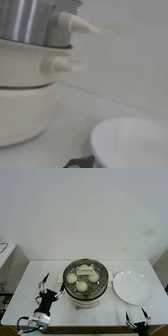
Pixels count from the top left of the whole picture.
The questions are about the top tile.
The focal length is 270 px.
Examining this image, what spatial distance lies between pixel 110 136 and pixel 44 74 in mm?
169

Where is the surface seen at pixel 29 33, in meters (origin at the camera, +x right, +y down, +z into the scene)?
(-0.064, -0.061, 0.351)

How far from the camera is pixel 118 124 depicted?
518mm

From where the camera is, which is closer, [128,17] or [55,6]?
[55,6]

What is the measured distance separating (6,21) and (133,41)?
0.471 meters

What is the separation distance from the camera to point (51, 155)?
404mm

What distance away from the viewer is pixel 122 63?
29.73 inches

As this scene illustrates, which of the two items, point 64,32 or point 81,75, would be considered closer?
point 64,32

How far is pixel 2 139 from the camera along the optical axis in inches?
14.76

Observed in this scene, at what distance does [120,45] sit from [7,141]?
461mm

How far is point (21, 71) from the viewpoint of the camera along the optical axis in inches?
14.11

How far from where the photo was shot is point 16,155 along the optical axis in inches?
15.19

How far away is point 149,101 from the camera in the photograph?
2.455 ft

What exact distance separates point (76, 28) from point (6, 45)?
94 mm

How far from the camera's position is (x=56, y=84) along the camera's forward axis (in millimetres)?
448

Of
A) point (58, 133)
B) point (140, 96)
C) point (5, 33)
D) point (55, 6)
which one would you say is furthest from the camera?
point (140, 96)

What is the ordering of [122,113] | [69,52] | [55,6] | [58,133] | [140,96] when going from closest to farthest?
[55,6] < [69,52] < [58,133] < [122,113] < [140,96]

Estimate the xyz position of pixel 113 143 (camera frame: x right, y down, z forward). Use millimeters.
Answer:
(51, 102, 457)

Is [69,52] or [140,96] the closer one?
[69,52]

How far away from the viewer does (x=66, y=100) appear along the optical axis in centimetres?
66.6

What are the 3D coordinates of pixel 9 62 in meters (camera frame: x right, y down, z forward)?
(-0.086, -0.025, 0.345)

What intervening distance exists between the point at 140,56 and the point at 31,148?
440 mm

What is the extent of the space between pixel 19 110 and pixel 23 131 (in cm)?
3.9
